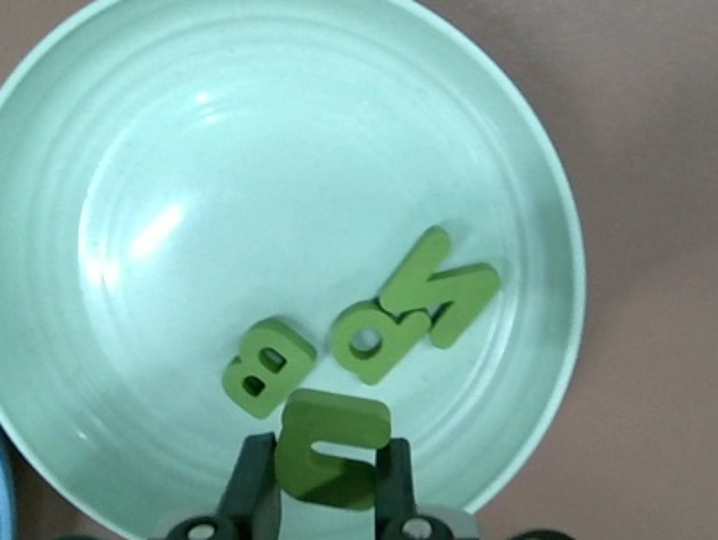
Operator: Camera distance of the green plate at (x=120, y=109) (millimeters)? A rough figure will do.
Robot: about 223 mm
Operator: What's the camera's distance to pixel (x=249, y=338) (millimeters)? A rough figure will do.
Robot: about 237 mm
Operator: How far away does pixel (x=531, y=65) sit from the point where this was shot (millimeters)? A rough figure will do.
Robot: about 217 mm
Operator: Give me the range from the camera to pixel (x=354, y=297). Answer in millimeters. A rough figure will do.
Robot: about 238 mm
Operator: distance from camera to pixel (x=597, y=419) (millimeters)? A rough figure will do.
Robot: about 248 mm
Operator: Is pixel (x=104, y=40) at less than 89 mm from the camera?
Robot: no
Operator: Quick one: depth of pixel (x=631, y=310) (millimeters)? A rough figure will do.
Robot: about 237 mm
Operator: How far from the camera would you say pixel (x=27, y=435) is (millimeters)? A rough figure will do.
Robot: about 236 mm
